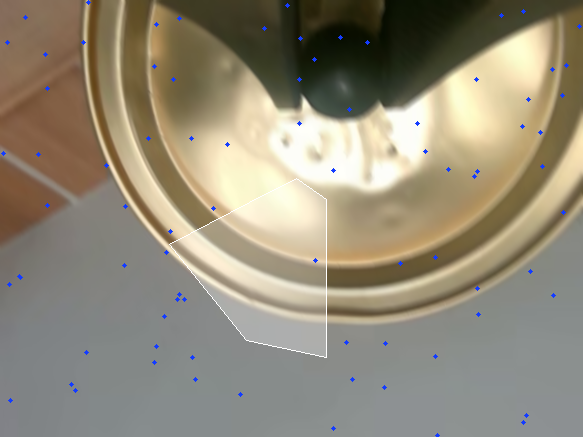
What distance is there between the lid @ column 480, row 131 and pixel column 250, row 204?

Estimated: 7.9 cm.

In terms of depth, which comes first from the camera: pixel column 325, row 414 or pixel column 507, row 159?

Pixel column 507, row 159 is nearer the lens.

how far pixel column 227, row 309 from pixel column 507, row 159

Close to 26.6 cm.

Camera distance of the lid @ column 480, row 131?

13.7 cm or so.

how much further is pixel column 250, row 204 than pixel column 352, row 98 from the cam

It's 3.8 cm deeper.

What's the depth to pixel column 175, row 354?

Roughly 35.6 cm.

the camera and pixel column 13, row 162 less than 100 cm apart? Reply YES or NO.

YES

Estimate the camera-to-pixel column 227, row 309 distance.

I'd estimate 35.5 cm.

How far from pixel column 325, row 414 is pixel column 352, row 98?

My estimate is 21.7 cm.

